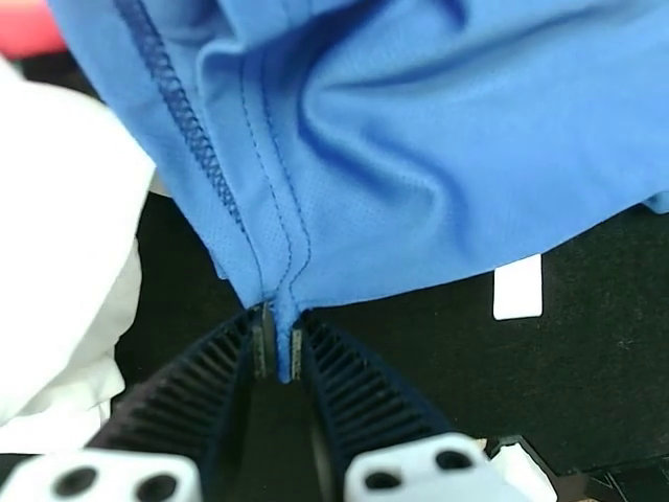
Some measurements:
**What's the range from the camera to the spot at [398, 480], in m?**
0.073

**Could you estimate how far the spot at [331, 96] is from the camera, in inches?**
5.1

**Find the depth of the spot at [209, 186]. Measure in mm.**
130

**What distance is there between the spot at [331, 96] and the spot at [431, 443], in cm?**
9.1

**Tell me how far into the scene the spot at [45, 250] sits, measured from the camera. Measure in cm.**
11.1

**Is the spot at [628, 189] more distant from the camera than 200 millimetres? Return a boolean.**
false

